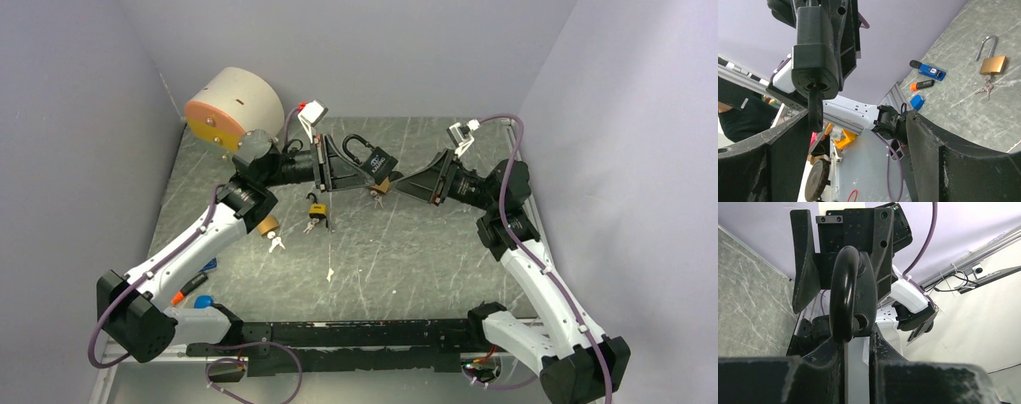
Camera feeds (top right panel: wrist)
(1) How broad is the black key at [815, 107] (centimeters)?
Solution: 1.0 cm
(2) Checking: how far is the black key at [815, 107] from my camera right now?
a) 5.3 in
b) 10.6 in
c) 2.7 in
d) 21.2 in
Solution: a) 5.3 in
